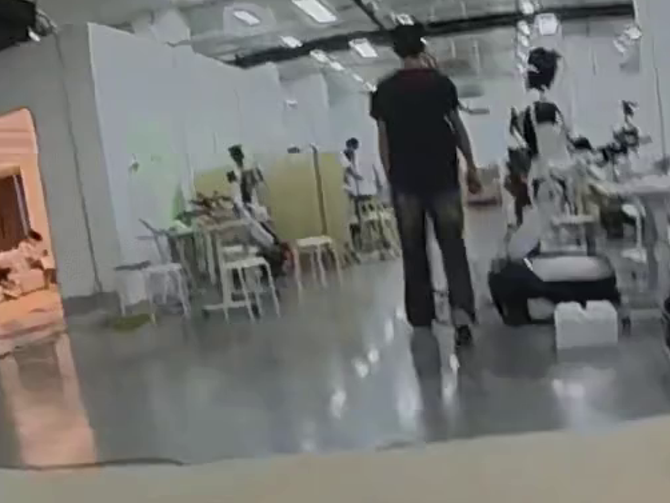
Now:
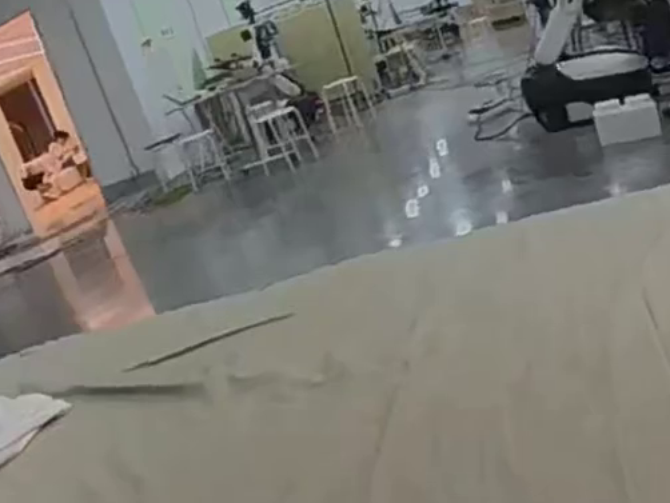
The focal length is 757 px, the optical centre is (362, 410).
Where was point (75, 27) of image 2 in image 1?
[69, 134]
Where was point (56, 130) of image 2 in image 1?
[31, 229]
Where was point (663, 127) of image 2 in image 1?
[621, 337]
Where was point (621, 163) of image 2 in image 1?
[574, 369]
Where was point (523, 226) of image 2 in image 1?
[477, 446]
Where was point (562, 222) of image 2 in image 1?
[516, 451]
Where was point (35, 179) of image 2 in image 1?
[0, 273]
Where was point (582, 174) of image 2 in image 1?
[536, 376]
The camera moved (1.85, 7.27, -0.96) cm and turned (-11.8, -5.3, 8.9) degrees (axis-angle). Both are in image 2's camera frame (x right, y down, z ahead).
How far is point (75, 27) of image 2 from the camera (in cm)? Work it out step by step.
Same point in image 1: (69, 134)
Lens distortion: too large to triangulate
Estimated depth: about 650.6 cm
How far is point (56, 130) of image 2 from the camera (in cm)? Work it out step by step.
Same point in image 1: (31, 229)
Lens distortion: too large to triangulate
Estimated depth: about 708.5 cm
